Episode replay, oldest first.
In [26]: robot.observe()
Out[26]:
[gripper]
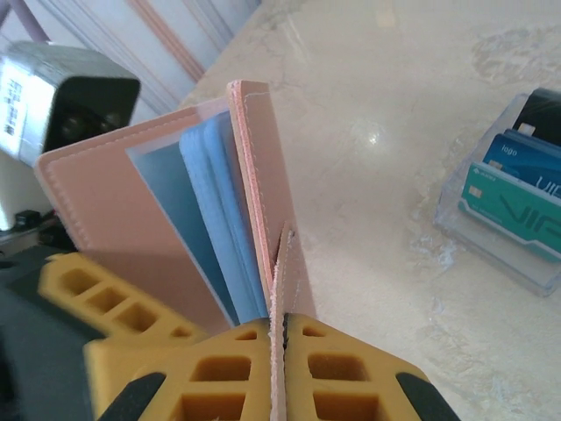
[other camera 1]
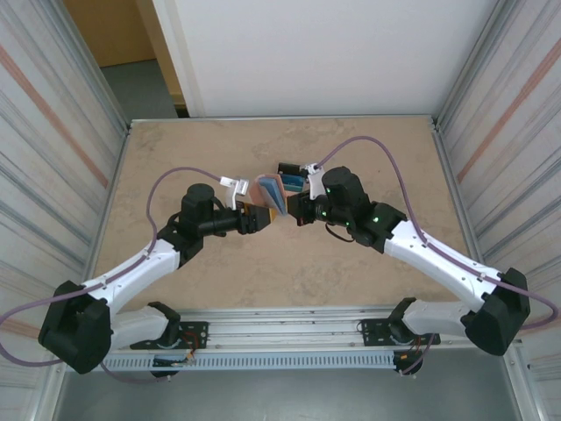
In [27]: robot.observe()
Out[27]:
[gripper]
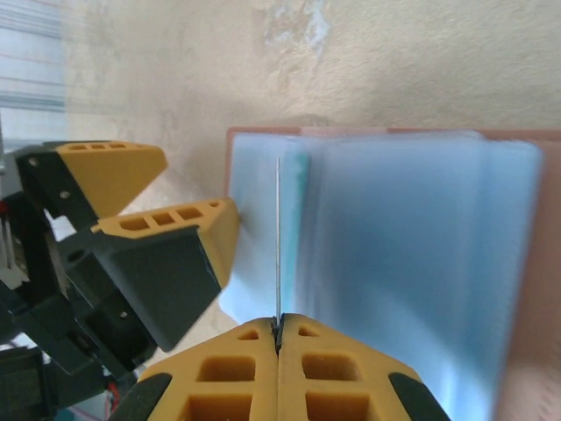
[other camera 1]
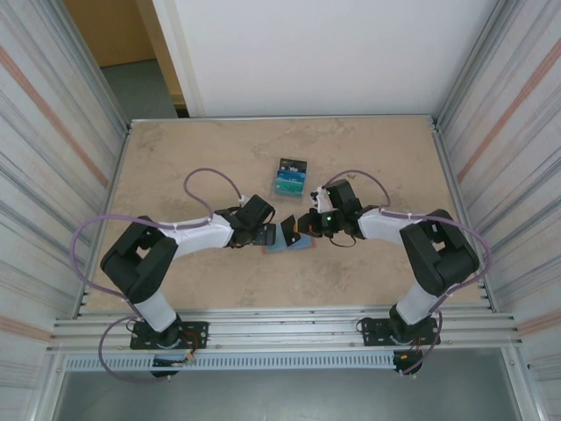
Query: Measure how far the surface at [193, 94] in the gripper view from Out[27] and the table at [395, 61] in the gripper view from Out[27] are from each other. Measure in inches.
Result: Somewhere around 5.7 in.
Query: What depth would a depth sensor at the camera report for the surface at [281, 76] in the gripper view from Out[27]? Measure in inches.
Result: Its depth is about 6.2 in.
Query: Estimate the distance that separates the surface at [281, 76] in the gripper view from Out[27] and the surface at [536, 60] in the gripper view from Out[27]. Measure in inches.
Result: roughly 3.9 in
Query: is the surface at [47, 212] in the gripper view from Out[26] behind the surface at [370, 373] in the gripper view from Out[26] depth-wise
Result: Yes
